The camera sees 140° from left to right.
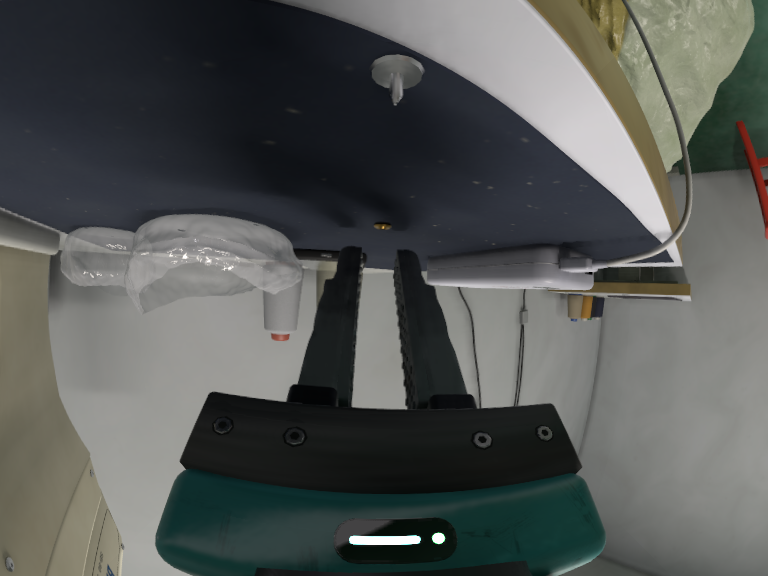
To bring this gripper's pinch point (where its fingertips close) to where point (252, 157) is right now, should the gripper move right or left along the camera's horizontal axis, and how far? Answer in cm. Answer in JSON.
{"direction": "left", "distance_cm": 3.5}

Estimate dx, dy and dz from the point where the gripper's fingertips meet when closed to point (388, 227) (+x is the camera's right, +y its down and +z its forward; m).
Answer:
(0.006, -0.018, -0.002)

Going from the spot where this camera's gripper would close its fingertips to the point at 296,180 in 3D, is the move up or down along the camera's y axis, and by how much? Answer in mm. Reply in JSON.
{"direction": "up", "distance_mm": 24}

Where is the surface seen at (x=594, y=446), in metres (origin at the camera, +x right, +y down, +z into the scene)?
(1.398, 1.053, 1.565)

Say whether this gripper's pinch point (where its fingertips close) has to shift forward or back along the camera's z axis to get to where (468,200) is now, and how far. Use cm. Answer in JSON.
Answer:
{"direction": "back", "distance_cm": 5.3}

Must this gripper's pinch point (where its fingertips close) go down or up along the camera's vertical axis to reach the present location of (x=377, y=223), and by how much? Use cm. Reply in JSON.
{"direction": "up", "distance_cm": 2.0}

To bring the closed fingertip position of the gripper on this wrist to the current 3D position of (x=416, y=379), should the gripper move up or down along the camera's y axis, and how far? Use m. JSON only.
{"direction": "down", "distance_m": 0.039}

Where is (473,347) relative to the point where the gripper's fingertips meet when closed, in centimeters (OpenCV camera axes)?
(27.3, 19.3, 74.0)

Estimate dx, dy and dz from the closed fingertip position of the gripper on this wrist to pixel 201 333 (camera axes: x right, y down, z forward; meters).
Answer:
(-0.342, 0.100, 0.352)

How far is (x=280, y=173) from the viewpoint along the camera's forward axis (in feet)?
0.312

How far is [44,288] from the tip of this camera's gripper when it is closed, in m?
0.318

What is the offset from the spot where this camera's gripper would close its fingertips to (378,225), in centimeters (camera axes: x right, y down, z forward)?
(0.0, -1.9, -0.4)

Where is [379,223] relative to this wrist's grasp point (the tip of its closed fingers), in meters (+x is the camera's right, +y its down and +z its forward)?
(0.001, -0.020, -0.004)

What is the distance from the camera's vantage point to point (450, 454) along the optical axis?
5.3 centimetres

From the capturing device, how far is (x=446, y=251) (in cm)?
25.9

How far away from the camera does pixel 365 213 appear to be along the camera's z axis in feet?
0.483

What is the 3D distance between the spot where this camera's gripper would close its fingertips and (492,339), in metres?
0.913
